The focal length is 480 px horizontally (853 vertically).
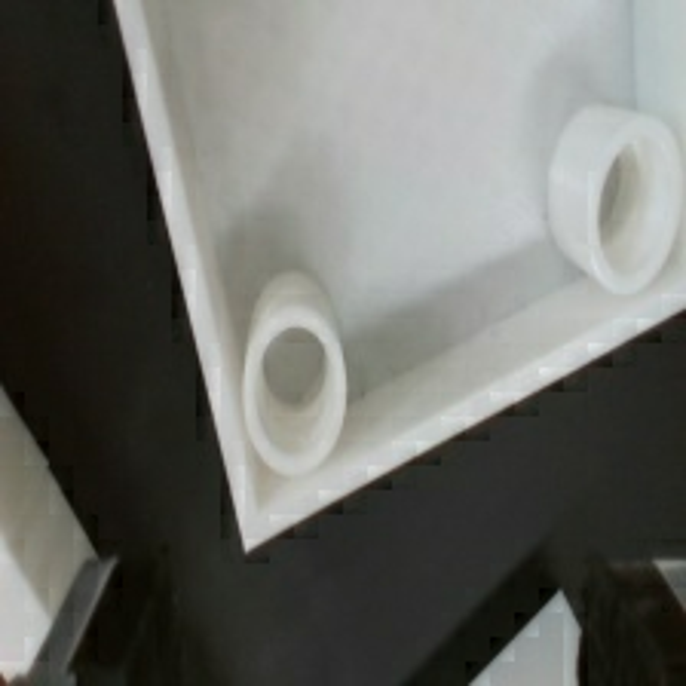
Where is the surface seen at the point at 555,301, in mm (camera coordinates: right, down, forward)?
(78, -8, 182)

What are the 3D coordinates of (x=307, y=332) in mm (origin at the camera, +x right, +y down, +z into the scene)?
(-15, -1, 177)

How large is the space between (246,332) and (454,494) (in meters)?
0.093

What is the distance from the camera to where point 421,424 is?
15.9cm

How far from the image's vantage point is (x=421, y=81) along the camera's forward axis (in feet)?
0.545

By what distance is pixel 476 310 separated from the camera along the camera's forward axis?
0.184 meters

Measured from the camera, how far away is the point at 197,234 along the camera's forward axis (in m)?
0.143

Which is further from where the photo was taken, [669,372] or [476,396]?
[669,372]

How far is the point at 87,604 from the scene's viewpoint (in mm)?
72

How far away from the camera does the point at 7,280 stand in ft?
0.531

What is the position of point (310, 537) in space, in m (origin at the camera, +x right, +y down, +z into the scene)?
(-0.015, 0.045, 0.195)

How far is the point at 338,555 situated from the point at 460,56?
117 mm

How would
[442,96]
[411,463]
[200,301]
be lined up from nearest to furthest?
[200,301]
[442,96]
[411,463]

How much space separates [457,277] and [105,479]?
137 mm

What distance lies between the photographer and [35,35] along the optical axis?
0.492ft

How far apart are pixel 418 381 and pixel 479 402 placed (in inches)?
1.01

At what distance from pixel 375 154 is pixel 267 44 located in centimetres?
4.1

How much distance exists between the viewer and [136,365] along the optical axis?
0.173 metres

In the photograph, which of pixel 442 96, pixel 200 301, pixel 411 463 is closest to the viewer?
pixel 200 301

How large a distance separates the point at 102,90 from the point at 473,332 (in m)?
0.137

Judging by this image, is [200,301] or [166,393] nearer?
[200,301]

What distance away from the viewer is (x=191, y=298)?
0.458ft
